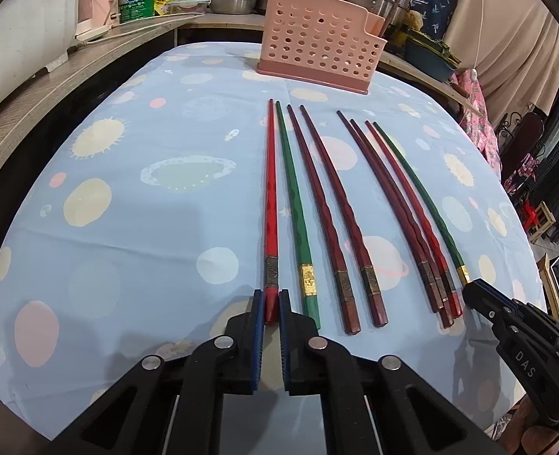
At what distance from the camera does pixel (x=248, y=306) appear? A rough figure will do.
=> 12 cm.
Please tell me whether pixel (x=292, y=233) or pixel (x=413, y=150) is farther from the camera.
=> Pixel (x=413, y=150).
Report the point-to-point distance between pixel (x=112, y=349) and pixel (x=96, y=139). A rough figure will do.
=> 20 cm.
